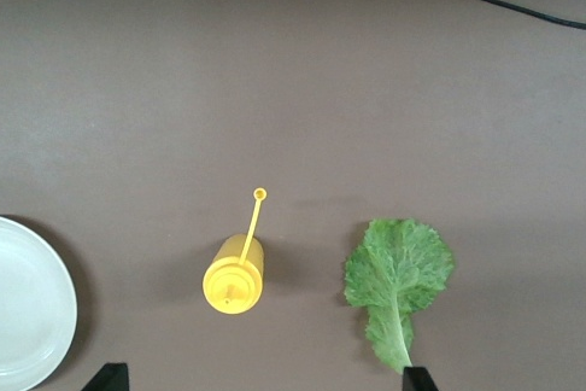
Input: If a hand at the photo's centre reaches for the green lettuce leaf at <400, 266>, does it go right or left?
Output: Right
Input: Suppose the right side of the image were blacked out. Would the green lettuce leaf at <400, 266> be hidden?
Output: Yes
